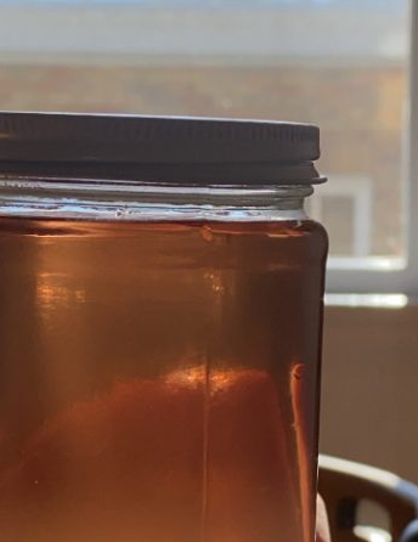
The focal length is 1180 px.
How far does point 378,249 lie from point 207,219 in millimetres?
1705

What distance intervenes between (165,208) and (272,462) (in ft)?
0.30

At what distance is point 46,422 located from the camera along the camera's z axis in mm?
375

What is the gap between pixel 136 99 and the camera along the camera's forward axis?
2113 mm

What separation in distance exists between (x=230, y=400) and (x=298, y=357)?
36 mm

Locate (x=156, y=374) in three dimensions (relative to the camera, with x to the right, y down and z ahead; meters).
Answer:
(-0.02, 0.03, 0.38)

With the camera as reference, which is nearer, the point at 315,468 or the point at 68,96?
the point at 315,468

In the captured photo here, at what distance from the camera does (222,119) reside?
0.35 metres

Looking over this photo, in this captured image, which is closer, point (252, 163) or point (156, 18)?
point (252, 163)

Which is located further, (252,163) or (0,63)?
(0,63)

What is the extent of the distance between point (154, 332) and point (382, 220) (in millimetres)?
1718

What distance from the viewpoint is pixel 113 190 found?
0.38 metres

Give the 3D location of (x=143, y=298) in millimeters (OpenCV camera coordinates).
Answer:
(-21, 9, 383)

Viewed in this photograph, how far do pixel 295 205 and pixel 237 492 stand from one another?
10 cm

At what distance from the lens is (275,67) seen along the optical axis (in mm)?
2083

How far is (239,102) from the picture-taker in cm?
209

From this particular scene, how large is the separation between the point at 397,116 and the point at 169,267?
67.5 inches

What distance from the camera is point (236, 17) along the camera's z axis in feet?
6.86

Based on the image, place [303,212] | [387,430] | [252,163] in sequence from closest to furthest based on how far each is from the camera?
[252,163] < [303,212] < [387,430]

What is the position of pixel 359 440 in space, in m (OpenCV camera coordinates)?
(0.25, 0.28, 1.92)

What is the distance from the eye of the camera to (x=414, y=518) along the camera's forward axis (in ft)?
4.34

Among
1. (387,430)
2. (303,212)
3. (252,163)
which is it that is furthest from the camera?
(387,430)

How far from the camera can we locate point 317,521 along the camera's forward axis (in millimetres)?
461
